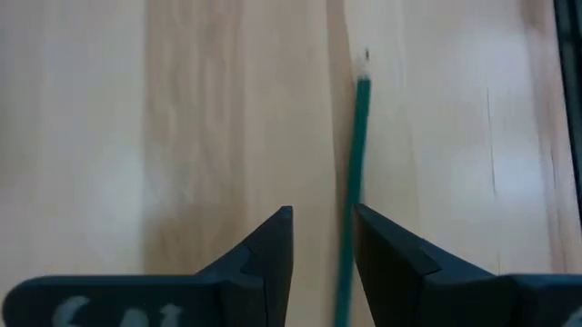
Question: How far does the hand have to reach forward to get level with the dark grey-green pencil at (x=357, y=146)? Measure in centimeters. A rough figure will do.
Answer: 5 centimeters

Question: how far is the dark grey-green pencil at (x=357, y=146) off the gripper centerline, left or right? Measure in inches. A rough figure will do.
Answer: Right by 1 inch

